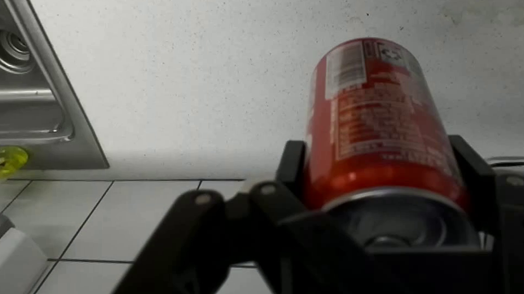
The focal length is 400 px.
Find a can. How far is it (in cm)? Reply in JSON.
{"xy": [374, 109], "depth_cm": 14.3}
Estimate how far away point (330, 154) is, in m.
0.136
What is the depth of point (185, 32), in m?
0.651
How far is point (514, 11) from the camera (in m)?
0.574
